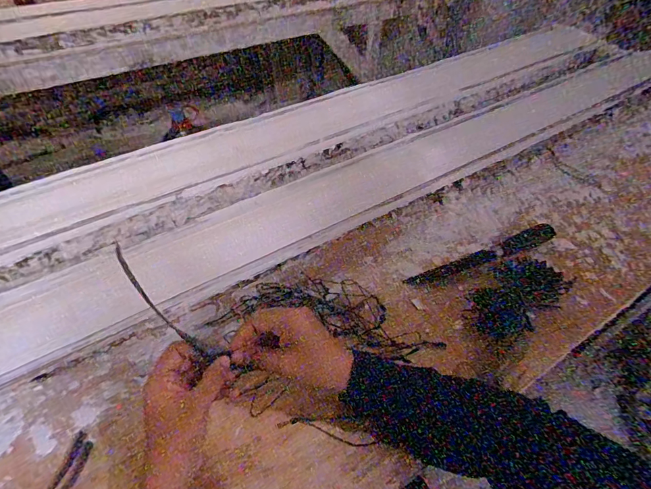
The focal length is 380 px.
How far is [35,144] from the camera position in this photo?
41.88 inches

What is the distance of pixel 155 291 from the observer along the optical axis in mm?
505

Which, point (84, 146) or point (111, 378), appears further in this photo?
point (84, 146)

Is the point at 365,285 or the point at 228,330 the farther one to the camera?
the point at 365,285

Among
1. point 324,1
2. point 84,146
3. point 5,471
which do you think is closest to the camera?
point 5,471

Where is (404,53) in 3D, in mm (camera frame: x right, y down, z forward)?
(335, -809, 1618)

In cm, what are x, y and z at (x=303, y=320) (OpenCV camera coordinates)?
(-2.8, 9.7, 49.0)

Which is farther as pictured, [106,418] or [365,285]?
[365,285]

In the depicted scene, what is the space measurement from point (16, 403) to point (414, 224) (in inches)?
22.01

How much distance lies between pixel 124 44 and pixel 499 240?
1.26 m

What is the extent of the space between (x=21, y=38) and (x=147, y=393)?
1189 mm

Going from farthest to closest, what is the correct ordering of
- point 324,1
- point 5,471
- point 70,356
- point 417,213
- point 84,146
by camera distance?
1. point 324,1
2. point 84,146
3. point 417,213
4. point 70,356
5. point 5,471

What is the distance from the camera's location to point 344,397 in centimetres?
43.0

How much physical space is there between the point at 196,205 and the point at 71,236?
0.17 meters

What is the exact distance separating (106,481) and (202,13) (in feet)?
4.52

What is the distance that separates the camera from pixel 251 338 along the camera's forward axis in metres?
0.47

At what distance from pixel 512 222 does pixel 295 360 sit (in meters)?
0.42

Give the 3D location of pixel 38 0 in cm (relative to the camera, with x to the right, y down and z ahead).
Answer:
(-104.0, -88.4, 138.6)

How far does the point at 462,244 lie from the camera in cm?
59.5

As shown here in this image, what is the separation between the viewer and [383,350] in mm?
461

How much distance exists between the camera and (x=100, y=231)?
54.8 cm

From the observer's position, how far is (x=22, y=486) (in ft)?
1.20

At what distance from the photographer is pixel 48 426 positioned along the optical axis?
0.40 metres
